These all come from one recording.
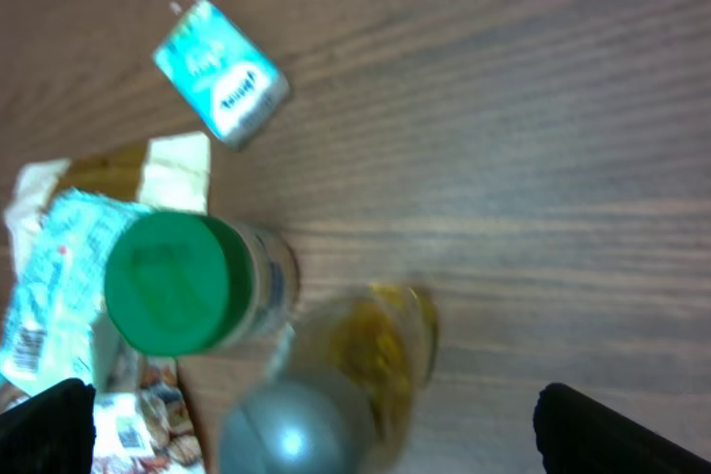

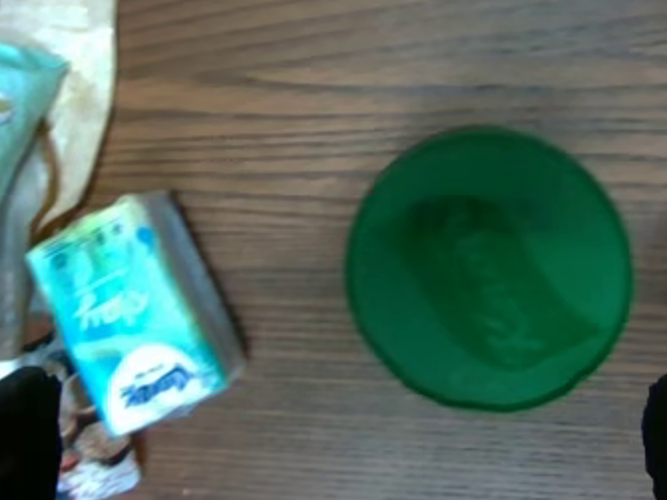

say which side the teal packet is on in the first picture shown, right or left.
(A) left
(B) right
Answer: A
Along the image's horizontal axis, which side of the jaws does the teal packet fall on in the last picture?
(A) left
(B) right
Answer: A
